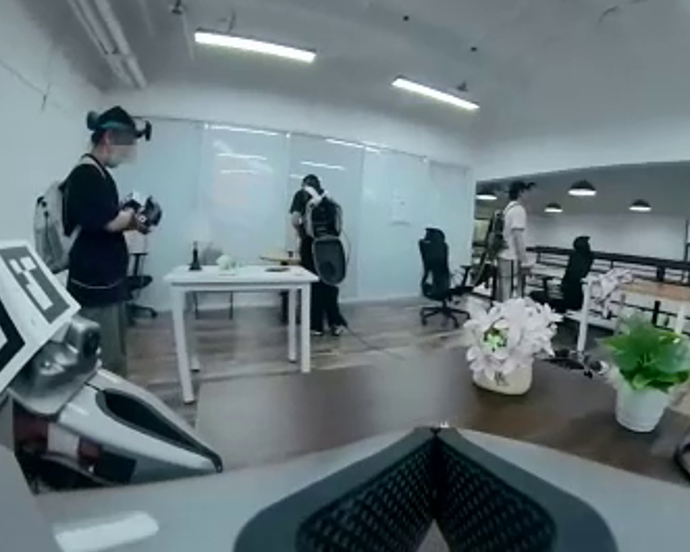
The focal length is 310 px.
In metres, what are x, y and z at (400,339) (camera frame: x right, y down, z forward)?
(0.520, 0.625, 3.023)

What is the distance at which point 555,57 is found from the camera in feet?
9.40

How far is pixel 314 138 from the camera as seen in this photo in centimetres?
434.5

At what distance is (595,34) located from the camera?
7.180 ft

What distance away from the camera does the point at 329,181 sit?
4.45 metres

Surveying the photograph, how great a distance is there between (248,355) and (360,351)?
933 millimetres

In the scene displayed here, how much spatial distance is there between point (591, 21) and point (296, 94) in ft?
12.38

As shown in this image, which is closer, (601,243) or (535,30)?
(535,30)

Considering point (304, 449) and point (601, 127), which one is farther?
point (601, 127)

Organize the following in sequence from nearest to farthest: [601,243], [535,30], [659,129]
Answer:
[659,129]
[535,30]
[601,243]

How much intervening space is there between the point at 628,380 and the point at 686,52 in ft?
12.98

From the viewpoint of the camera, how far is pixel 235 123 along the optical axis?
13.194 ft

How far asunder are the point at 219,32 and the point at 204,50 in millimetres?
1308

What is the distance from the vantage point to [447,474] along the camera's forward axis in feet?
0.30

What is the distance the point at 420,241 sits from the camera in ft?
11.50

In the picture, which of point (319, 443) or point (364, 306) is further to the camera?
point (364, 306)

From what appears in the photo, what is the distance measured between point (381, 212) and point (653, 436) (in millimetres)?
4516

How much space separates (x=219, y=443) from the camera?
16.85 inches

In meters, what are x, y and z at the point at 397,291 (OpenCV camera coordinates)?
(0.786, 0.237, 4.725)

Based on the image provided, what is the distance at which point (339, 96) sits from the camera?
4.32 m

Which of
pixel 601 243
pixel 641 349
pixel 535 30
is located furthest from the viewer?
pixel 601 243

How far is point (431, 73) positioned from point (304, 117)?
190.1 centimetres

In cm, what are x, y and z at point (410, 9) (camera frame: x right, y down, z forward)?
(52.0, -296.2, 284.3)
